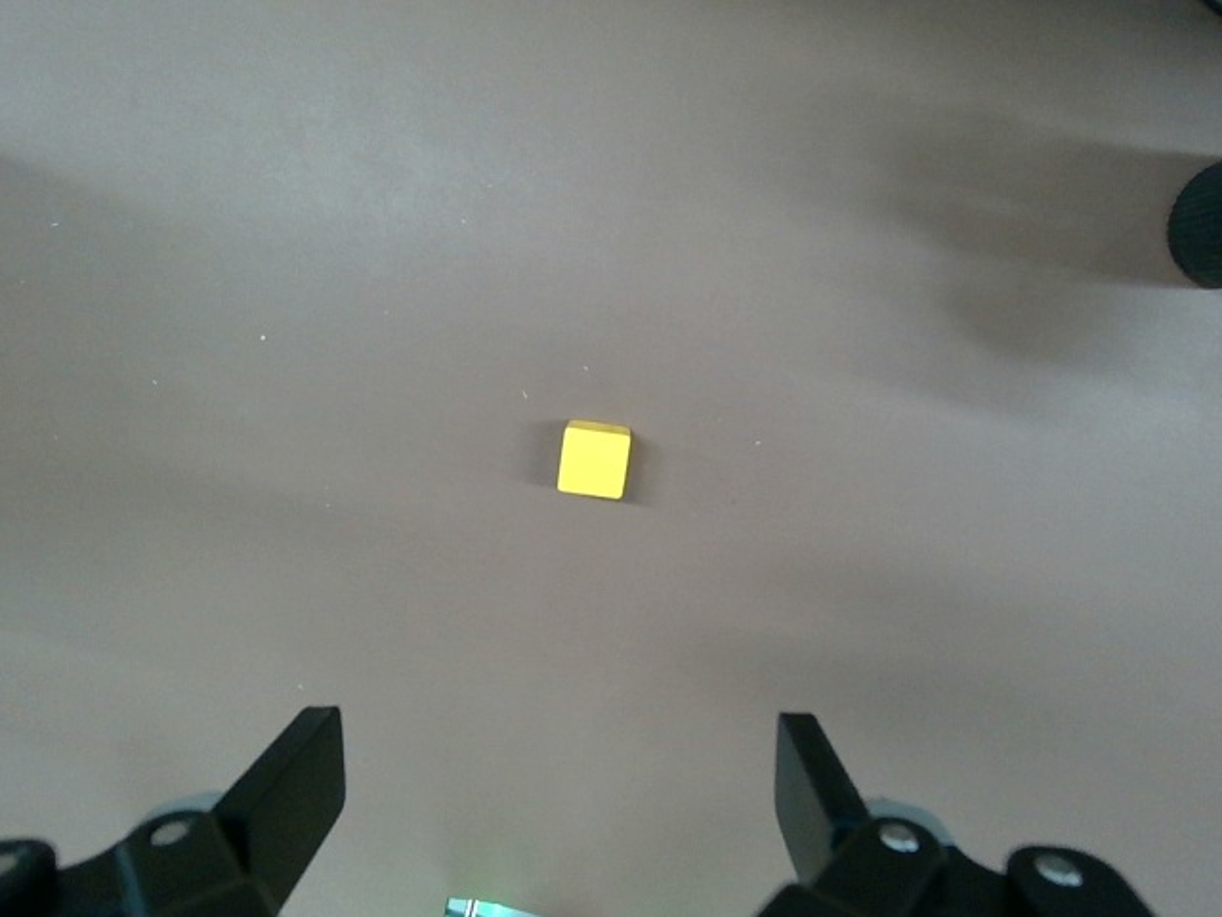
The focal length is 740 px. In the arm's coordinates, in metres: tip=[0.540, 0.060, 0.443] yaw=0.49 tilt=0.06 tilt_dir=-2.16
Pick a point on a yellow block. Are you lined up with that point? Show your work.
Yellow block: at (596, 447)
Going straight down, the gripper lands at: (626, 463)
Gap right in the picture ≈ -0.022 m
Gap up in the picture ≈ 0.012 m
Picture right, in the arm's axes = (cos(yaw), sin(yaw)) = (cos(0.49), sin(0.49)) = (0.882, 0.471)
Picture up, in the arm's axes = (-sin(yaw), cos(yaw)) = (-0.471, 0.882)
Move = gap right × picture right + gap up × picture up = -0.022 × (0.882, 0.471) + 0.012 × (-0.471, 0.882) = (-0.025, 0.000) m
New position = tip + move = (0.540, 0.060) + (-0.025, 0.000) = (0.515, 0.060) m
Length of the move = √((-0.025)² + 0.000²) = 0.025 m
Lined up (within 0.02 m)? 0.025 ≥ 0.02, so no
